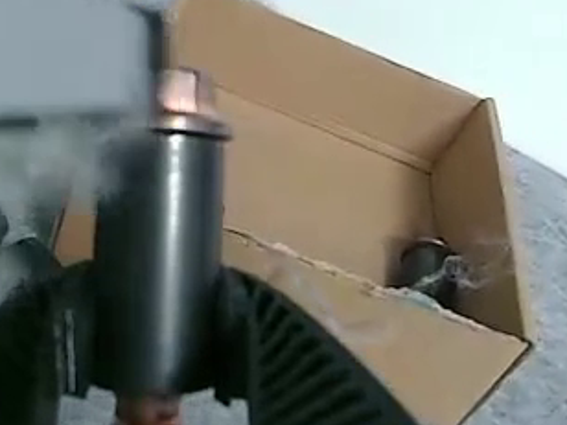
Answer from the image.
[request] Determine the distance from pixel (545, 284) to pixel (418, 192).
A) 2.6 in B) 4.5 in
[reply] A)
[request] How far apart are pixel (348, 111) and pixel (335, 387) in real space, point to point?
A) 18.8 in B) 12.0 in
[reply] B)
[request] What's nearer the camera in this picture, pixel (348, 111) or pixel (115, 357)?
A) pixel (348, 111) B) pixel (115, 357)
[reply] B)
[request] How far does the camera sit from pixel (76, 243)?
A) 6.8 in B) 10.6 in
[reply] B)
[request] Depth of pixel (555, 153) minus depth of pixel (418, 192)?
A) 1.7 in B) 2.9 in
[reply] B)
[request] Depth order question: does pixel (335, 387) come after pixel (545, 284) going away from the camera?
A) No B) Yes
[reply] A)
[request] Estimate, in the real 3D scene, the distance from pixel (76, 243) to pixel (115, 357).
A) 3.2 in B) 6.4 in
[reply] B)
